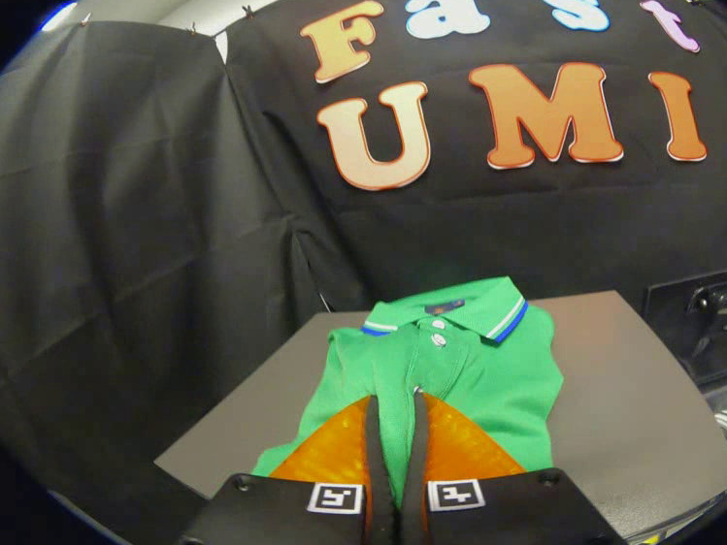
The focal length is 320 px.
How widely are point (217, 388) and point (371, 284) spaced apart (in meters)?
0.666

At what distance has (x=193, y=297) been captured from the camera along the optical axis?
0.804 metres

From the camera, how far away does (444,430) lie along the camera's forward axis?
10.5 cm

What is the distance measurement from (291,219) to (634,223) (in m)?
1.087

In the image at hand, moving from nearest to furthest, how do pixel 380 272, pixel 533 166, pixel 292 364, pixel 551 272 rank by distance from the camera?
pixel 292 364 → pixel 533 166 → pixel 551 272 → pixel 380 272

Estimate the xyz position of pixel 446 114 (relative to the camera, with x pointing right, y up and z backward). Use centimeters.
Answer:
(21.4, 49.0, -73.9)

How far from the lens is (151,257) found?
2.328 ft

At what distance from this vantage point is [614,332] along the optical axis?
0.236m

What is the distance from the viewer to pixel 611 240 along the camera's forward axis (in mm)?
686

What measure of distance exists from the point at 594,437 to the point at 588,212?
775mm

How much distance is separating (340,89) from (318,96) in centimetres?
7.9

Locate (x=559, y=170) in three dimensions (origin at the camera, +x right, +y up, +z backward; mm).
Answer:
(505, 311, -677)

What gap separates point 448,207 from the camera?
0.858 meters

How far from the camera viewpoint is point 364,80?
2.569 feet

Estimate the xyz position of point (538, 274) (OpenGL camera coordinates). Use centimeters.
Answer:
(50.8, -0.8, -83.2)

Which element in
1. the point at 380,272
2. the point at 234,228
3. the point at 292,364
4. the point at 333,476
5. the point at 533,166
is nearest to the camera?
the point at 333,476

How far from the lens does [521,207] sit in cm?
76.8

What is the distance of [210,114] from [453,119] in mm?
768

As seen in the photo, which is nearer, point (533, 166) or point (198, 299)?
point (533, 166)

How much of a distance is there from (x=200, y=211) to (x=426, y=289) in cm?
76.5

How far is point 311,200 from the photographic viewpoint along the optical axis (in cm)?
105.9

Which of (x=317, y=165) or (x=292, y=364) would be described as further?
(x=317, y=165)

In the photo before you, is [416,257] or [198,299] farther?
[416,257]
